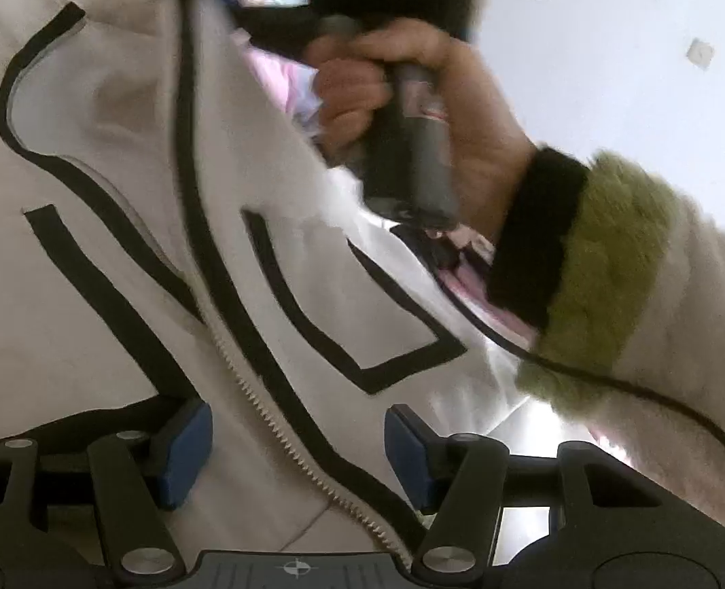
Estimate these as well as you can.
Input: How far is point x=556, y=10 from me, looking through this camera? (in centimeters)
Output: 147 cm
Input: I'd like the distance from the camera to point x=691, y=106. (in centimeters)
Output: 124 cm
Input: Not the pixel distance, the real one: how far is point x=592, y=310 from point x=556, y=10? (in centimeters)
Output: 167 cm
